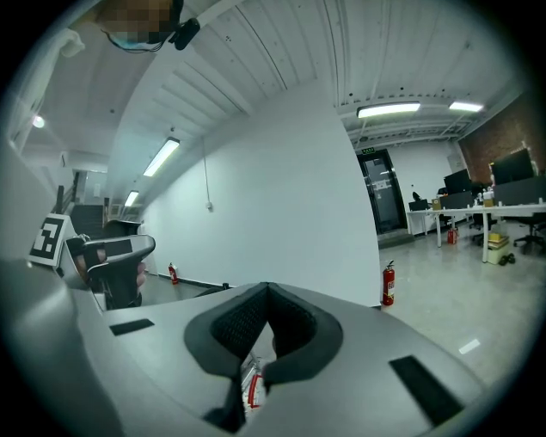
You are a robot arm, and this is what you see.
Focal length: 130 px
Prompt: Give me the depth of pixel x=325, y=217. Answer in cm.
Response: 113.4 cm

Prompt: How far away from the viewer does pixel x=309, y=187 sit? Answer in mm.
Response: 1181 mm

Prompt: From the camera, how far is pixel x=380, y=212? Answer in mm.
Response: 2805 mm

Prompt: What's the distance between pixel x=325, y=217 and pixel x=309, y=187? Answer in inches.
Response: 12.1 in

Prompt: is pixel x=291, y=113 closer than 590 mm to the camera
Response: No

